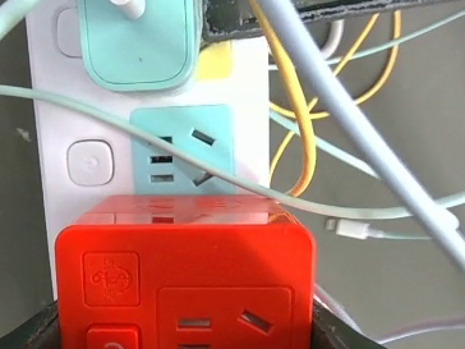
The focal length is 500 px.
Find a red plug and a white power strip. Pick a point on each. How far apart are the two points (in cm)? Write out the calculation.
Red plug: pixel (185, 292), depth ~ 11.2 cm
White power strip: pixel (92, 171), depth ~ 16.4 cm
Gap in the image plane ~ 4.6 cm
Depth gap = 16.4 - 11.2 = 5.2 cm
Distance = sqrt(gap in the image plane**2 + depth gap**2) = sqrt(4.6**2 + 5.2**2) = 6.9 cm
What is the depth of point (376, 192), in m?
0.31
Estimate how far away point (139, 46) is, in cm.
13.7
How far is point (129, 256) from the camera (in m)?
0.11
